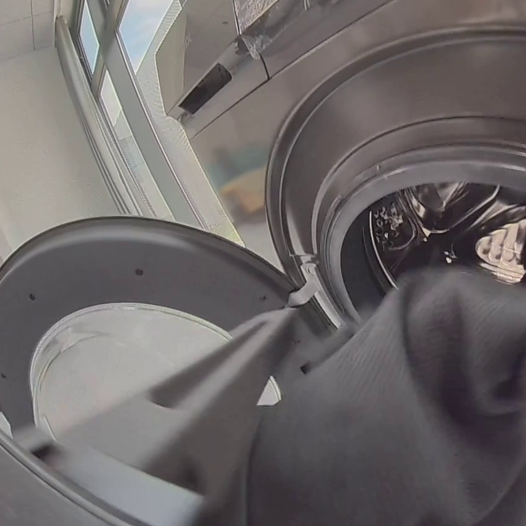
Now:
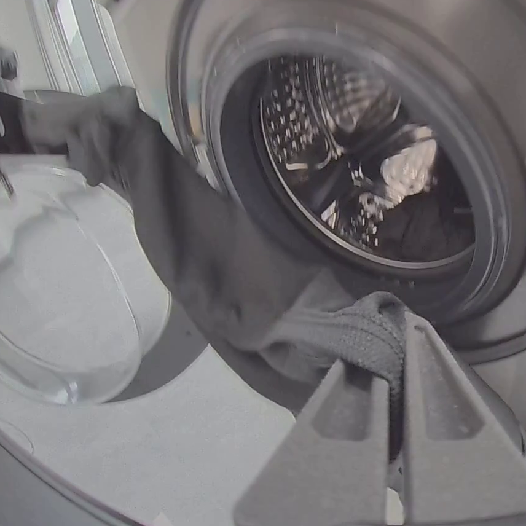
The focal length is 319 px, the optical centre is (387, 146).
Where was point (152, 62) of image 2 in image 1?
[246, 179]
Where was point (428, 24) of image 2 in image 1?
out of view
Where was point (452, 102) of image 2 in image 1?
out of view
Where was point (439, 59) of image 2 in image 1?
out of view
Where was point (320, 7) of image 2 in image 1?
[498, 130]
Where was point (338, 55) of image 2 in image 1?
out of view
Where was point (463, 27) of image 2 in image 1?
out of view
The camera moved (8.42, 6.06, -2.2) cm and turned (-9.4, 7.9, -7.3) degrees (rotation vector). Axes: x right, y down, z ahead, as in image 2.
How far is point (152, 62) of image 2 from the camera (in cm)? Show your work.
Match in image 1: (246, 179)
Lens distortion: too large to triangulate
Depth by eye ~ 31.8 cm
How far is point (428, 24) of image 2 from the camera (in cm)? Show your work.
Match in image 1: out of view, so can't triangulate
Depth by eye ~ 17.3 cm
